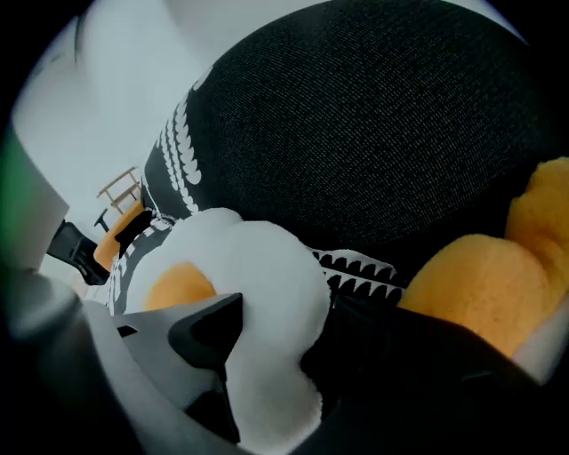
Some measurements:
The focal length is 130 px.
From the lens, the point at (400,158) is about 7.0 centimetres away.
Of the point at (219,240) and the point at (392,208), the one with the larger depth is the point at (219,240).
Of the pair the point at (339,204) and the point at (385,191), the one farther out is the point at (339,204).
